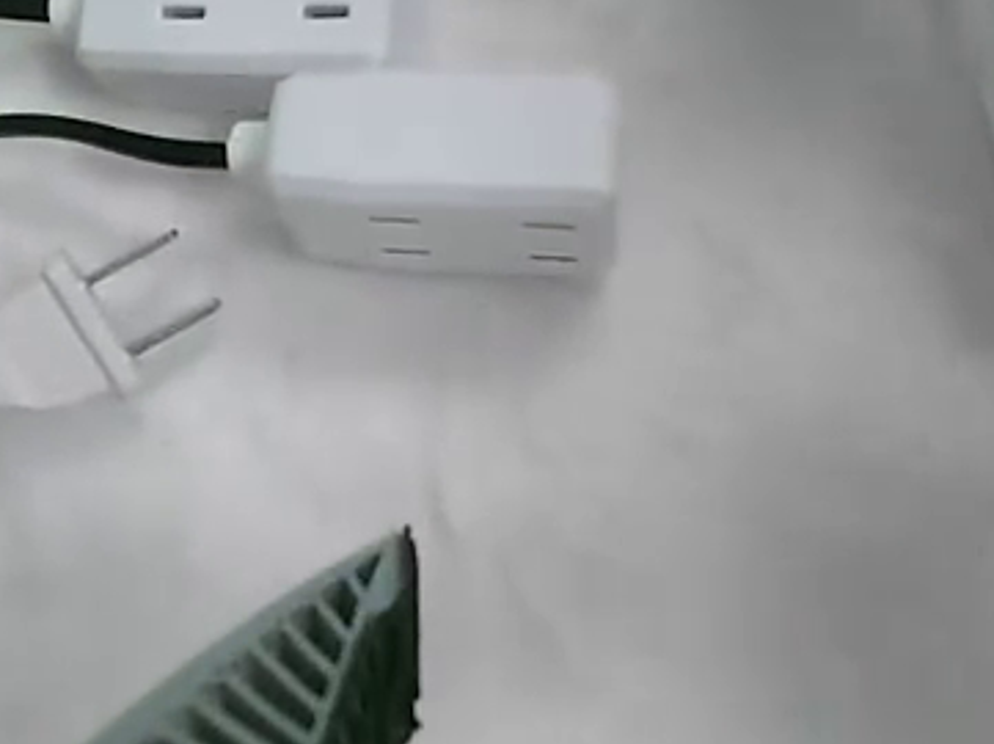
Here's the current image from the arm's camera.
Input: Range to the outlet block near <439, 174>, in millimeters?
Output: 157 millimeters
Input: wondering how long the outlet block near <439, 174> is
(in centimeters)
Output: 4.6 centimeters
